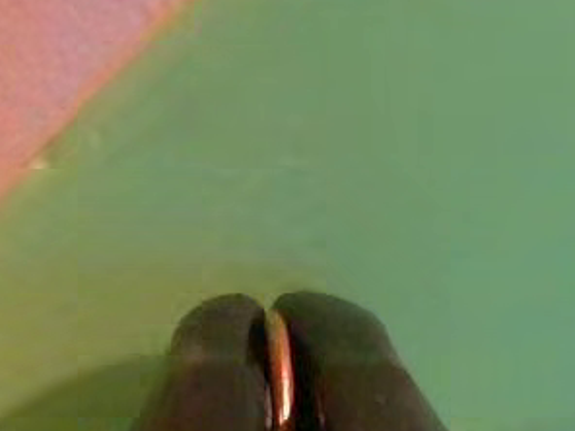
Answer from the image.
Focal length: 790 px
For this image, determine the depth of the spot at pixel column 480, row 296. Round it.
11 cm.
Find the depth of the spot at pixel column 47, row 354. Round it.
12 cm.
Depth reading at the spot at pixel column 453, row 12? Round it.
9 cm.
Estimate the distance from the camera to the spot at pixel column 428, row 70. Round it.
9 cm.
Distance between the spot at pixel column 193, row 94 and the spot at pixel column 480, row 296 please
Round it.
5 cm.
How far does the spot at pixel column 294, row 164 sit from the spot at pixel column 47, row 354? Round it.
5 cm.
